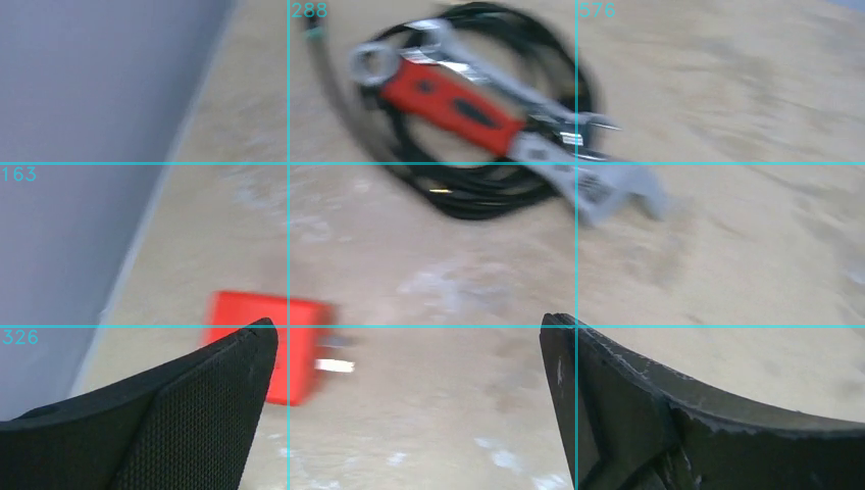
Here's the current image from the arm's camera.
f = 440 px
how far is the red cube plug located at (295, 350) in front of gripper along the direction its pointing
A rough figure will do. about 4 cm
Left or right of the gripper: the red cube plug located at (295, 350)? left
